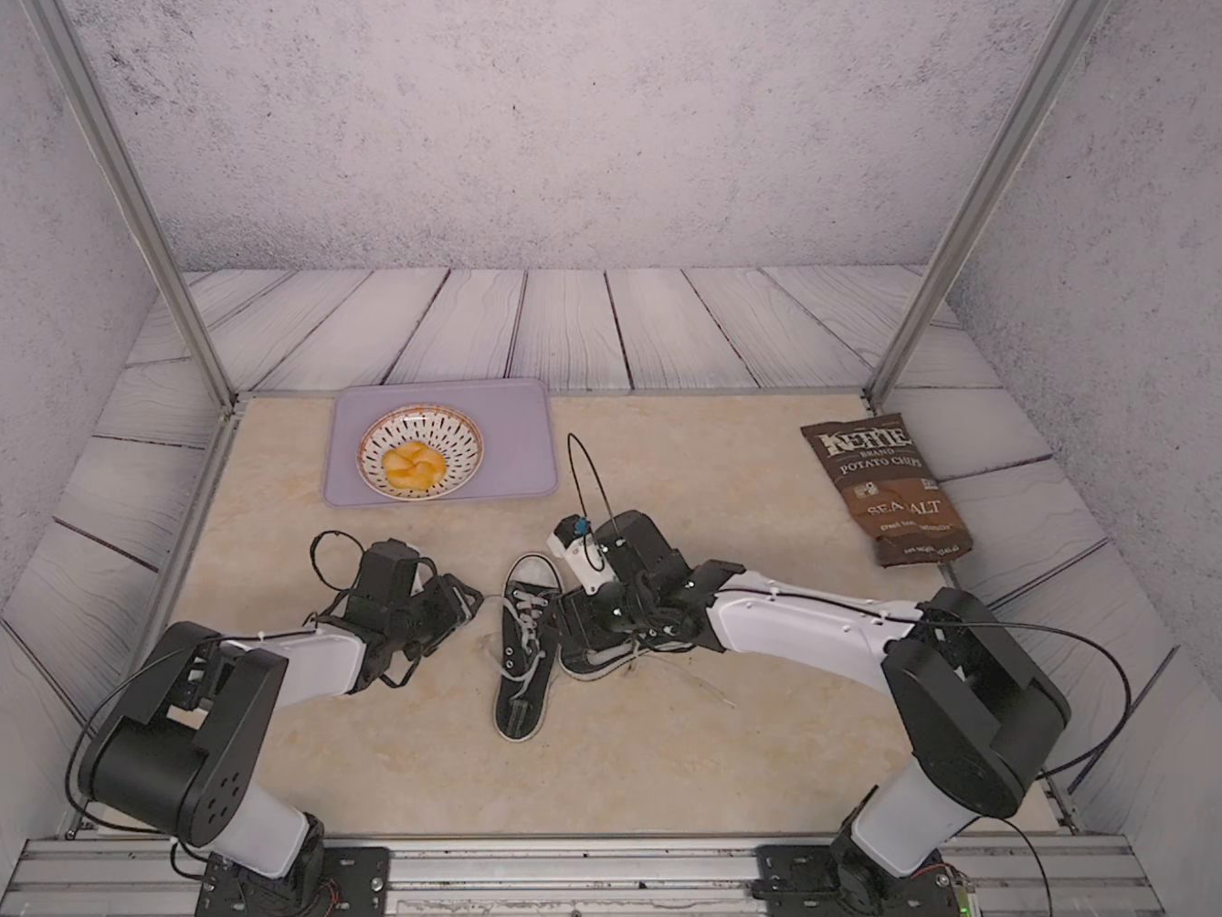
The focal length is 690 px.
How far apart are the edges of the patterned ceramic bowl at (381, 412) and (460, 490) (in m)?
0.199
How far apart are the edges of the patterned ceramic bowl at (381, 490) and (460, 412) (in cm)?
18.7
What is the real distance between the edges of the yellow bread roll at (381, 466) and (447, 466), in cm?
10.5
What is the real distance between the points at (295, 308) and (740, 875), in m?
0.996
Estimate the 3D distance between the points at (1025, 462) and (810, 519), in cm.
28.1
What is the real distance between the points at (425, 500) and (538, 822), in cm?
47.1
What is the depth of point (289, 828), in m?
0.628
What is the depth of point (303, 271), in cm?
108.3
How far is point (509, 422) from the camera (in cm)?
119.4
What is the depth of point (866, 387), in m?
1.254
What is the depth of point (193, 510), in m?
1.131
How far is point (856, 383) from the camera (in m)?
1.256
